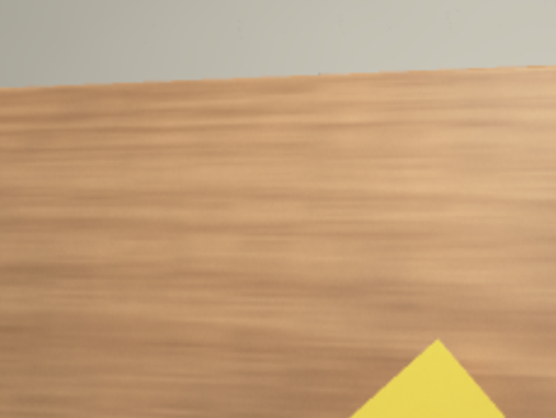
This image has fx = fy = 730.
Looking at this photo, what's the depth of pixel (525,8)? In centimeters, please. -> 111.9 cm, roughly.
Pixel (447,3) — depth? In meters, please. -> 1.170 m, roughly.
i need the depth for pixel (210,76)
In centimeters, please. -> The camera is 127.8 cm from pixel (210,76).
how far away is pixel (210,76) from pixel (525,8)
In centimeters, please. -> My estimate is 54.3 cm.
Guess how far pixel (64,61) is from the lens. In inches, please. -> I'd estimate 54.9 in.
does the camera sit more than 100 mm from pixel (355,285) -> Yes.
